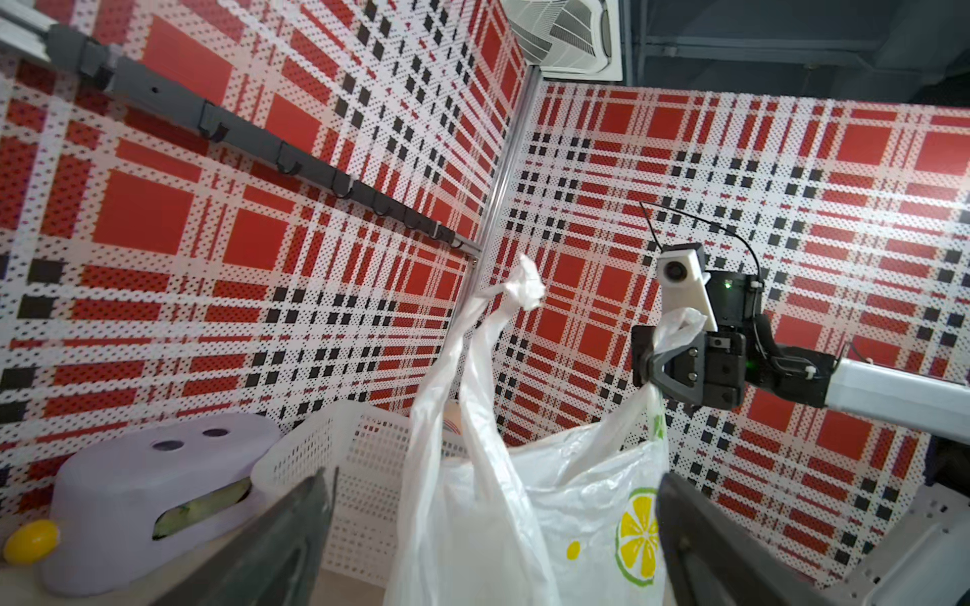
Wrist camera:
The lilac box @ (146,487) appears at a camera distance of 33 centimeters.
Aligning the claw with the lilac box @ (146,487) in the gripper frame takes 33 centimeters left and 21 centimeters down.
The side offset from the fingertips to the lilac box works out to 33 centimeters left.
